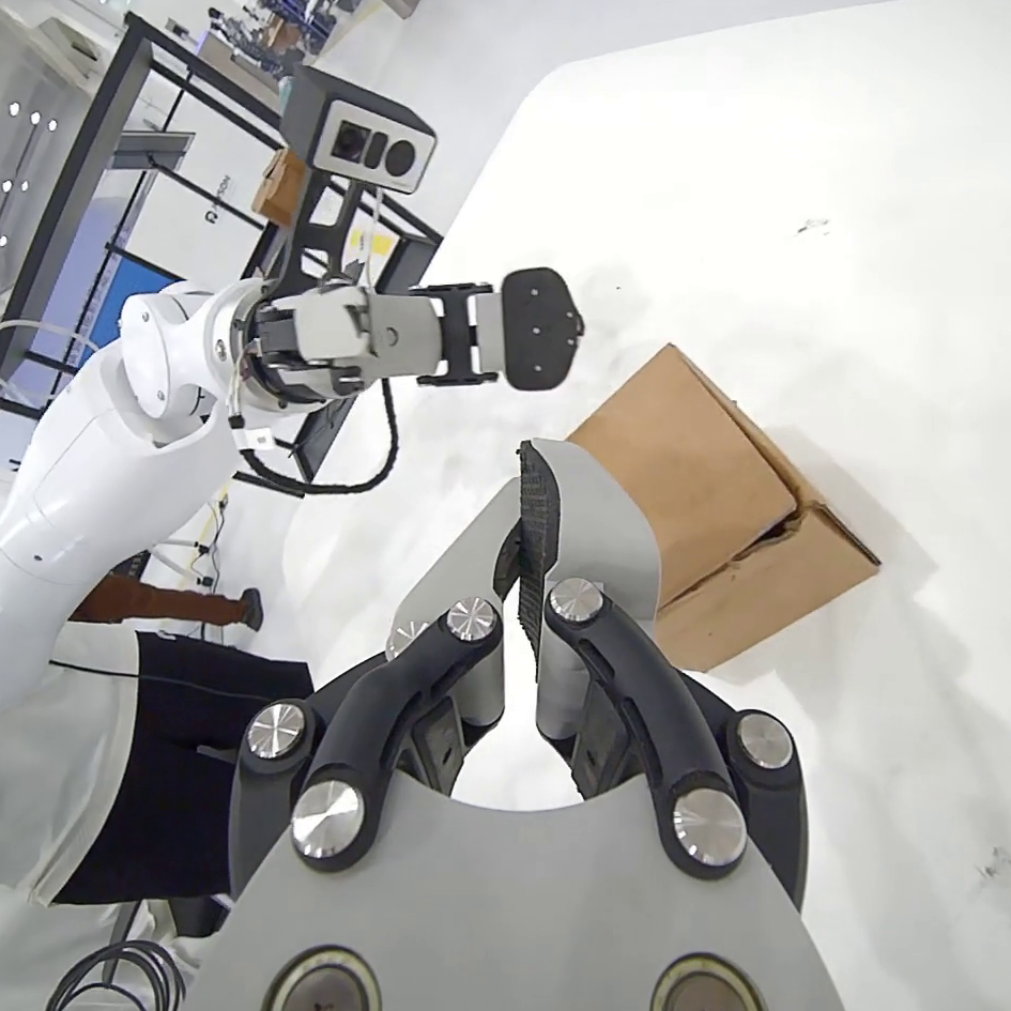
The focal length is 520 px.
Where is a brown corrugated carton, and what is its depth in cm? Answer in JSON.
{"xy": [753, 545], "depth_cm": 15.0}
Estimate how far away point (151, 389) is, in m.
0.307
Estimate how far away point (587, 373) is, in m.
0.329
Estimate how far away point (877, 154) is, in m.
0.231
